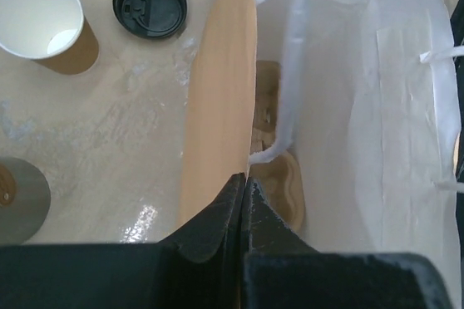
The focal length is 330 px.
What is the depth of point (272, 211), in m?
0.100
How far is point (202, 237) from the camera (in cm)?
8.0
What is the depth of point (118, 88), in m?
0.410
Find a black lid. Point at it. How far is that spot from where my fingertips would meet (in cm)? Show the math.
Where the fingertips would meet: pixel (245, 183), depth ≈ 14.8 cm
Black lid: pixel (150, 2), depth ≈ 42.7 cm
Forward = object depth − fingertip depth = 42.7 − 14.8 = 27.9 cm
Right of the fingertips ≈ -14.2 cm
Down from the fingertips ≈ -19.4 cm
Straight-line distance = √(forward² + right² + down²) = √(27.9² + (-14.2)² + (-19.4)²) = 36.8 cm
